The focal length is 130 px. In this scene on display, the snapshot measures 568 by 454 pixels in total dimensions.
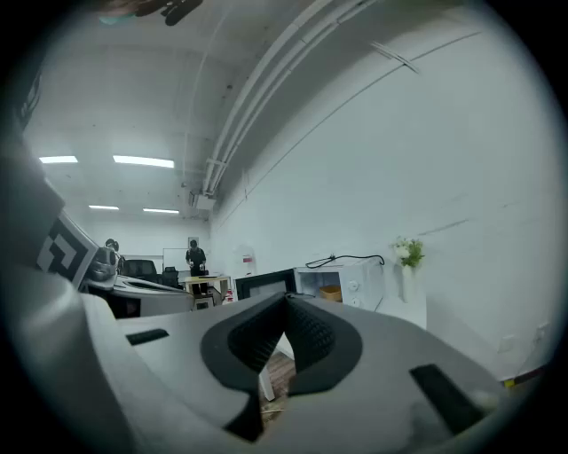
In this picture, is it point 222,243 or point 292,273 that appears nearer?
point 292,273

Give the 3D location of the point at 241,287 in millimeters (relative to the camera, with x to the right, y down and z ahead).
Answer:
(-217, 327, 639)

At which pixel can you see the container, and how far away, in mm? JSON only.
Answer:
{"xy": [331, 293], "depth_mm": 662}

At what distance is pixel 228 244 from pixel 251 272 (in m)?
1.514

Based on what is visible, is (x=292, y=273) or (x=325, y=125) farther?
(x=325, y=125)

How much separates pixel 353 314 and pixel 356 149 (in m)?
1.067

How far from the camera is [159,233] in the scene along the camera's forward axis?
184.51 inches

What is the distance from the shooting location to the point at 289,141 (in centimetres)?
143.3

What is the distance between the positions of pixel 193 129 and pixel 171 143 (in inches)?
26.48

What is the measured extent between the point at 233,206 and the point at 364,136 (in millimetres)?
2792

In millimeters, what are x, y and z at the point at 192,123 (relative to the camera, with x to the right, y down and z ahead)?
(-1866, -2059, 2020)

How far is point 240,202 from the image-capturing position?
2624 mm

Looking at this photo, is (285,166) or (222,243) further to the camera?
(222,243)

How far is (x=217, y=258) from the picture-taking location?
13.932 ft

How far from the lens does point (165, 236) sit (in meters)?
4.840

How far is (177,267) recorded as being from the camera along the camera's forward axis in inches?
186.08

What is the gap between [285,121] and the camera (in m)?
1.516

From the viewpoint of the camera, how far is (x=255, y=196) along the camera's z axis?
2070 millimetres
